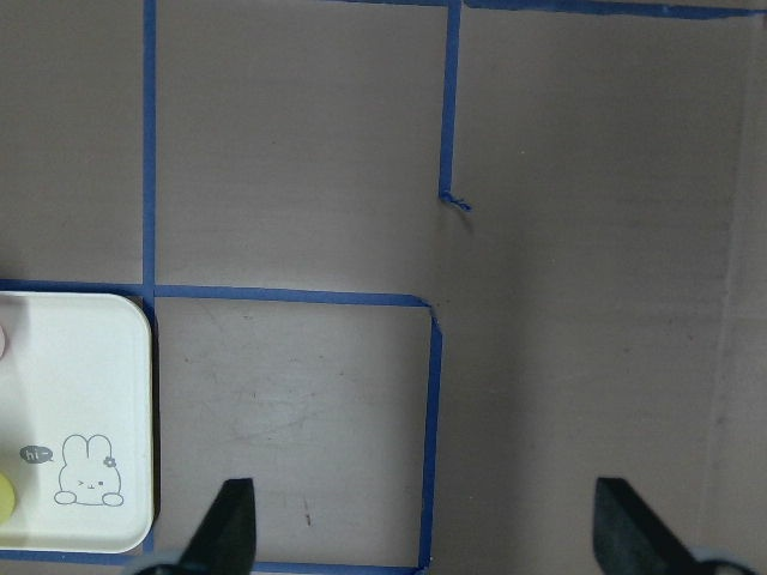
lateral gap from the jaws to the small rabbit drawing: 27 centimetres to the left.
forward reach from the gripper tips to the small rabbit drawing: 30 centimetres.
